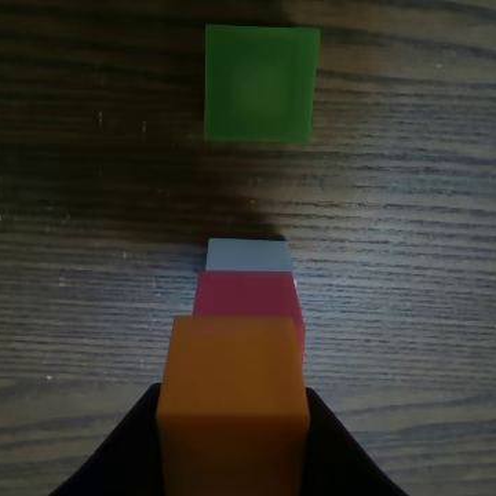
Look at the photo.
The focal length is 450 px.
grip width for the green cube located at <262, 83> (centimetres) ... 2.6
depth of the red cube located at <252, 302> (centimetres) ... 11.2
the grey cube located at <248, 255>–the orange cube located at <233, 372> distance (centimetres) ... 6.3
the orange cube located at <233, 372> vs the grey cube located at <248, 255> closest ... orange cube
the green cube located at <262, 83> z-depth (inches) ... 4.1
